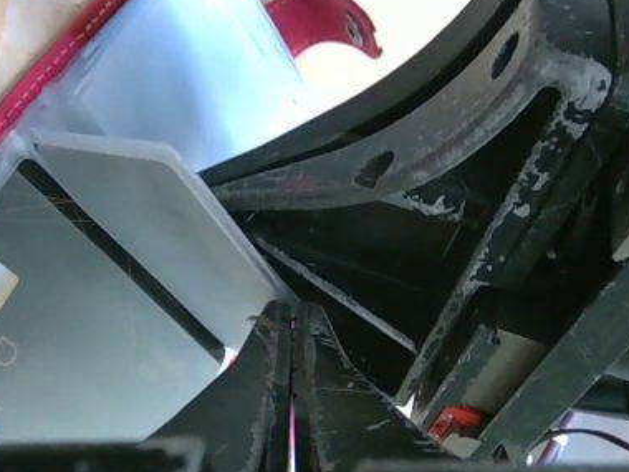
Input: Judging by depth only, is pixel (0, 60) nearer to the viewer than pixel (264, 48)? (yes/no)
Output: yes
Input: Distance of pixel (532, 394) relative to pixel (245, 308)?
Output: approximately 66 millimetres
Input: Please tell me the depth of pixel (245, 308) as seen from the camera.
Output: approximately 167 millimetres
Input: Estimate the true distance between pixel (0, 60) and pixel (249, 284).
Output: approximately 76 millimetres
